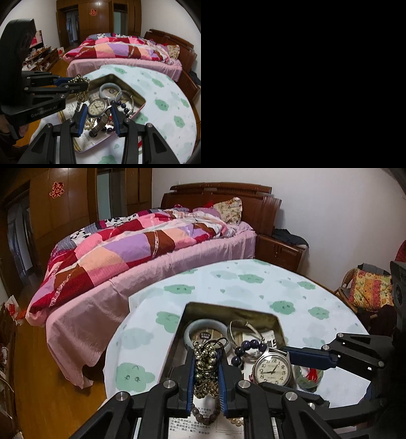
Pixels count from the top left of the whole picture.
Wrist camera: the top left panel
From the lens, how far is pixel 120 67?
357 mm

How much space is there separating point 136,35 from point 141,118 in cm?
357.2

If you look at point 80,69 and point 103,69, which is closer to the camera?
point 103,69

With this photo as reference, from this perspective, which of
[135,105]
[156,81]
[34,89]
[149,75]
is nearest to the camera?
[34,89]

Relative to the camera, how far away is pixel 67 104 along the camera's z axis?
0.20m

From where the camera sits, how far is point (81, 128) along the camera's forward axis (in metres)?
0.07

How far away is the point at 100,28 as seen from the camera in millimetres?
2416

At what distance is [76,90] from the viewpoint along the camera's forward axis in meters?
0.12

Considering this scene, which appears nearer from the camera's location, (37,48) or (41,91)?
(41,91)

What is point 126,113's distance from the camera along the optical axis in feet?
0.55

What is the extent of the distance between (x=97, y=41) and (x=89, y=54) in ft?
1.25

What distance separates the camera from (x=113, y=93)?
0.799 ft

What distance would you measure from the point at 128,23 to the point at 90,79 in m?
3.32

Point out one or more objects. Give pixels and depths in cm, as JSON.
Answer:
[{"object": "silver wristwatch", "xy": [97, 107], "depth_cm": 11.6}]

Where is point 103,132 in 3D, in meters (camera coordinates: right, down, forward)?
(0.011, 0.106, 0.153)

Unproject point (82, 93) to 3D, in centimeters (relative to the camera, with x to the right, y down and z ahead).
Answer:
(-3.1, 1.5, 15.2)

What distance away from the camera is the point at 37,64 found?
3.750ft

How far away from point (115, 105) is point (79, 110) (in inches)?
4.75
